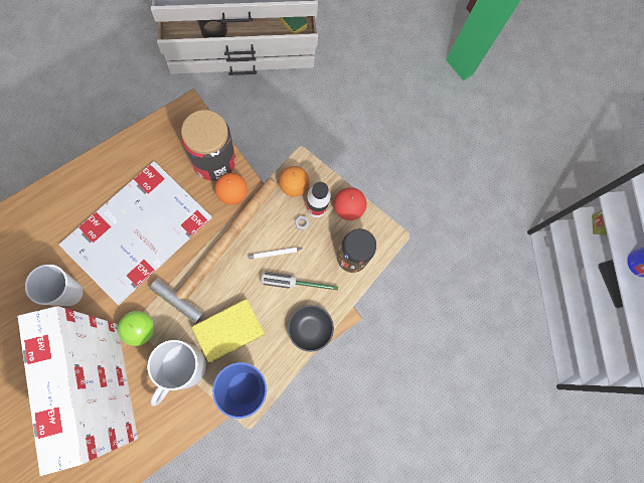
distance camera to the book near (135, 232) ... 105.1 cm
the bowl near (310, 328) distance from lens ... 103.4 cm
measured depth of the box near (74, 387) ... 73.6 cm
